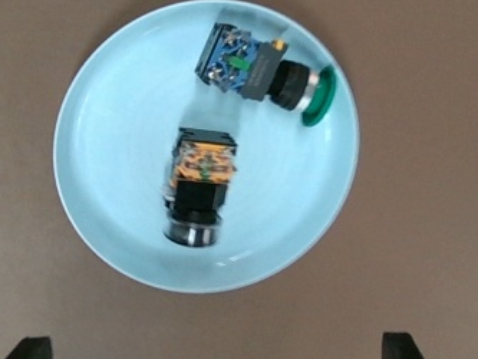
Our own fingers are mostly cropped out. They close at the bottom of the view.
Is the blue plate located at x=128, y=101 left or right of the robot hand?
Left.
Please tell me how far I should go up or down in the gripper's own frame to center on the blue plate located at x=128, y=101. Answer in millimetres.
Up by 68 millimetres.
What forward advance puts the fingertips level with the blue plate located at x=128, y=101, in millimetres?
About 170 millimetres.
